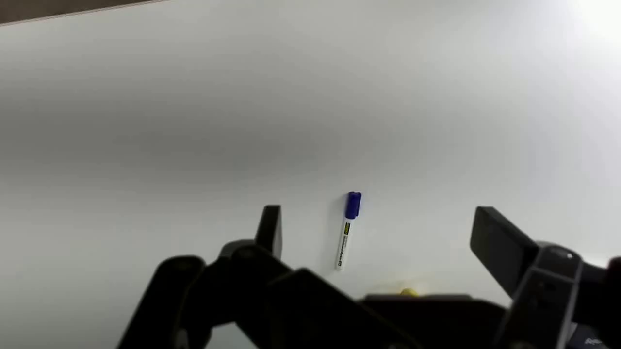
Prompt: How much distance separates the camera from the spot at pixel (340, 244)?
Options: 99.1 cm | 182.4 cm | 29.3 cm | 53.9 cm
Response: 53.9 cm

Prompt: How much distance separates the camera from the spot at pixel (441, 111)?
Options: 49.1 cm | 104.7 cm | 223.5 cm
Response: 49.1 cm

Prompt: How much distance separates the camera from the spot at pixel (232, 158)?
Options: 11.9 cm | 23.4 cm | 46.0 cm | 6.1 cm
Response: 46.0 cm

